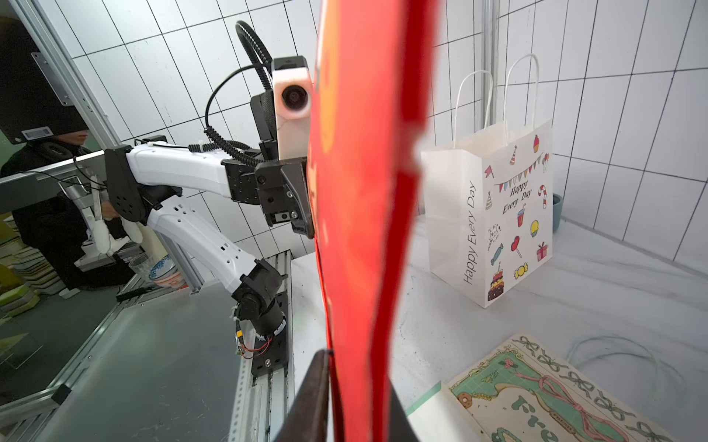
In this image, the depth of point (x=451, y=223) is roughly 18.2 inches.
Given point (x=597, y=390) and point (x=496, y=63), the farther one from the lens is point (x=496, y=63).
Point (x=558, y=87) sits 22.1 inches from the camera.
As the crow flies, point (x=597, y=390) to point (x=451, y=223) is 10.8 inches.
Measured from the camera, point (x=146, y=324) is 26.4 inches away.
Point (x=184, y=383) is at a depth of 19.1 inches.
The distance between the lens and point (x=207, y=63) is 22.5 inches.
